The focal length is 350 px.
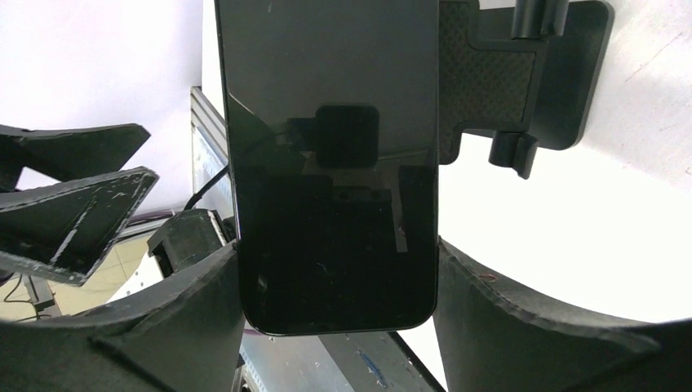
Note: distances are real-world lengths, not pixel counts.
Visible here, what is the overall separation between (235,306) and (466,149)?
0.642ft

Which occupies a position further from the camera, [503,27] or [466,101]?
[503,27]

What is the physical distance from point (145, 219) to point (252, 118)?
666mm

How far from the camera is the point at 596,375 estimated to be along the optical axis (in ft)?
0.184

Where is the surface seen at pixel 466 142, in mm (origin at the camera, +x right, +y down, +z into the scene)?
(81, -38, 237)

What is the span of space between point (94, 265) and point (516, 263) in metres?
0.279

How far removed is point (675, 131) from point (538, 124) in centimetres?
5.6

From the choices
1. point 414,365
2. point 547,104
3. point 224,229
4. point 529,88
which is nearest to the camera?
point 529,88

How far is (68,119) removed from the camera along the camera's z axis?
0.500 metres

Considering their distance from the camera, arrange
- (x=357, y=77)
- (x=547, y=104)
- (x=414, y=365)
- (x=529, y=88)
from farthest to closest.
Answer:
(x=414, y=365) > (x=547, y=104) > (x=529, y=88) > (x=357, y=77)

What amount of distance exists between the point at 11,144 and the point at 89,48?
0.278m

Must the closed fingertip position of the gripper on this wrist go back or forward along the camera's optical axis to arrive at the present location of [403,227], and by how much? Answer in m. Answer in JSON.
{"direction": "back", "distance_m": 0.034}

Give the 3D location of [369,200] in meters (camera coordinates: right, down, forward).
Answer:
(0.007, 0.000, 0.113)

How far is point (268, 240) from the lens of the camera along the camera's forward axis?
11.4 cm

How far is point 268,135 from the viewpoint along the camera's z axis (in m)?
0.110

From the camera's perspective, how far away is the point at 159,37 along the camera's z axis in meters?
0.507

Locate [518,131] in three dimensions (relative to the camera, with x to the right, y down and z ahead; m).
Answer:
(0.076, -0.030, 0.154)

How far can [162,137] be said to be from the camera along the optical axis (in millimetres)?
600

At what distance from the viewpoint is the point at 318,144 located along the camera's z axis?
110 millimetres

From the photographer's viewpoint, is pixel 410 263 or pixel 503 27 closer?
pixel 410 263

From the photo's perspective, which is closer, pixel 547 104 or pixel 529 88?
pixel 529 88

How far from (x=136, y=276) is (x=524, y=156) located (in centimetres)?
45.4

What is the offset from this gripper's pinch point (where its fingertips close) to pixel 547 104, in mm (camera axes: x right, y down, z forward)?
(109, -68, 37)

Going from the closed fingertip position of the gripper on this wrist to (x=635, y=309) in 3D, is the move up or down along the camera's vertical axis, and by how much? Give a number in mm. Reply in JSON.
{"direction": "down", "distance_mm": 41}

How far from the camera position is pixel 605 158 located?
0.179 m

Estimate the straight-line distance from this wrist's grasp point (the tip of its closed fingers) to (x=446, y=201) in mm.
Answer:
136

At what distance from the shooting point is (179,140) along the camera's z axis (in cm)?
62.2
